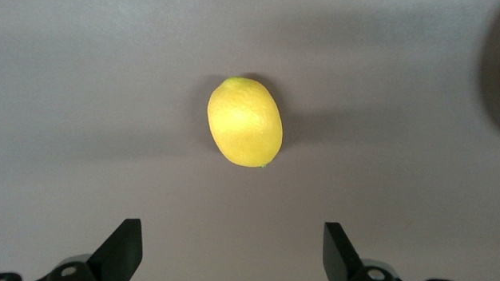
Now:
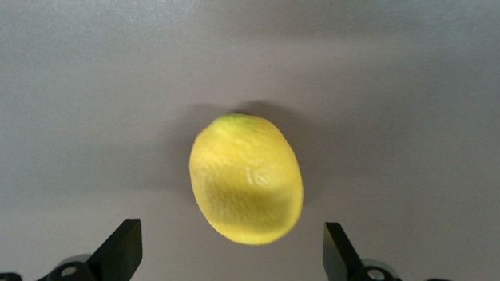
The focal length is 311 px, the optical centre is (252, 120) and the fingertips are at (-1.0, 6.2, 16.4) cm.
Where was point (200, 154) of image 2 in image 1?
[215, 100]
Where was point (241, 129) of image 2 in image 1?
[241, 84]
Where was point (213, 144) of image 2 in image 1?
[224, 93]
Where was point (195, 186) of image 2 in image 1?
[211, 122]
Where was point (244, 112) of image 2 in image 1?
[244, 79]
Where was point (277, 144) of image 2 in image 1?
[264, 95]
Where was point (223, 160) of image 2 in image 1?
[230, 102]
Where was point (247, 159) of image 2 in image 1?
[245, 101]
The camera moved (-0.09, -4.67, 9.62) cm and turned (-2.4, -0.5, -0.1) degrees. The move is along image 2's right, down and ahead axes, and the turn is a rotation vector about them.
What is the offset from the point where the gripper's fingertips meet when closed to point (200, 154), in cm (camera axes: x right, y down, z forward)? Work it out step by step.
In image 1: (215, 100)
Lens distortion: small
With the camera's turn undone = (215, 100) rotated by (2.4, 0.5, 0.1) degrees = (218, 87)
Parallax in y = 87 - 154 = -67 px
Pixels from centre = 87 - 120 = -33 px
Depth = (focal length * move down - pixels from centre * move ahead) / parallax = (311 * (-4.67) - (-33) * 9.62) / (-67) = (-1452.37 - (-317.46)) / (-67) = -1134.91 / (-67) = 16.9 cm
Right of the camera = (x - centre x) * depth / focal length = (200 - 252) * 16.9 / 311 = -2.8 cm
Down from the camera = (y - centre y) * depth / focal length = (154 - 120) * 16.9 / 311 = 1.8 cm
Offset = (right, down, depth) - fingertips = (-2.8, 1.8, 16.9) - (-1.0, 6.2, 16.4) = (-1.8, -4.4, 0.5) cm
Between the fingers? no
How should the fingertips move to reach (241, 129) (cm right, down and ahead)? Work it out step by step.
In image 1: (241, 84)
Lens distortion: small
With the camera's turn undone = (241, 84) rotated by (2.4, 0.5, 0.1) degrees = (244, 71)
Parallax in y = 71 - 129 = -58 px
Pixels from centre = 71 - 120 = -49 px
Depth = (focal length * move down - pixels from centre * move ahead) / parallax = (311 * (-4.67) - (-49) * 9.62) / (-58) = (-1452.37 - (-471.38)) / (-58) = -980.99 / (-58) = 16.9 cm
Right of the camera = (x - centre x) * depth / focal length = (241 - 252) * 16.9 / 311 = -0.6 cm
Down from the camera = (y - centre y) * depth / focal length = (129 - 120) * 16.9 / 311 = 0.5 cm
Offset = (right, down, depth) - fingertips = (-0.6, 0.5, 16.9) - (-1.0, 6.2, 16.4) = (0.4, -5.7, 0.5) cm
Between the fingers? no
